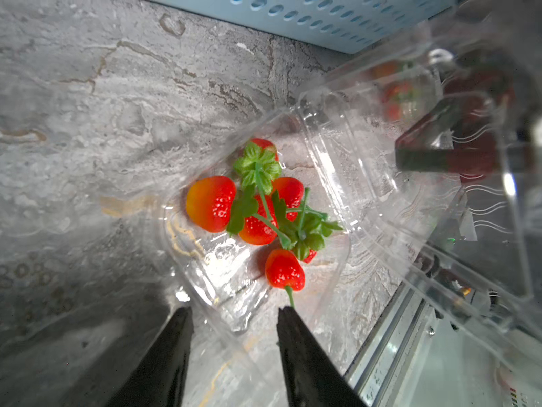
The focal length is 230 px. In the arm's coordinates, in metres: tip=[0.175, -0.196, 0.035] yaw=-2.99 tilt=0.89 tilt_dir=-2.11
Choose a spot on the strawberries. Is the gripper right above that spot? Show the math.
Strawberries: at (254, 212)
Spot straight below the gripper: (204, 308)
Error right in the picture ≈ 0.014 m
Error up in the picture ≈ 0.045 m
Picture right, in the arm's axes = (cos(yaw), sin(yaw)) = (cos(-2.99), sin(-2.99)) = (-0.989, -0.151)
Picture up, in the arm's axes = (-sin(yaw), cos(yaw)) = (0.151, -0.989)
Move = error right * picture right + error up * picture up = 0.014 * (-0.989, -0.151) + 0.045 * (0.151, -0.989) = (-0.007, -0.047) m
Goal = tip + move = (0.175, -0.196) + (-0.007, -0.047) = (0.168, -0.243) m
Distance to move = sqrt((-0.007)^2 + (-0.047)^2) = 0.048 m
Lined up (within 0.02 m)? 0.048 >= 0.02, so no
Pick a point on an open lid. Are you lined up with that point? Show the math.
Open lid: at (356, 158)
Spot straight below the gripper: (204, 308)
Error right in the picture ≈ 0.167 m
Error up in the picture ≈ 0.107 m
Picture right, in the arm's axes = (cos(yaw), sin(yaw)) = (cos(-2.99), sin(-2.99)) = (-0.989, -0.151)
Picture up, in the arm's axes = (-sin(yaw), cos(yaw)) = (0.151, -0.989)
Move = error right * picture right + error up * picture up = 0.167 * (-0.989, -0.151) + 0.107 * (0.151, -0.989) = (-0.149, -0.131) m
Goal = tip + move = (0.175, -0.196) + (-0.149, -0.131) = (0.026, -0.327) m
Distance to move = sqrt((-0.149)^2 + (-0.131)^2) = 0.198 m
Lined up (within 0.02 m)? 0.198 >= 0.02, so no
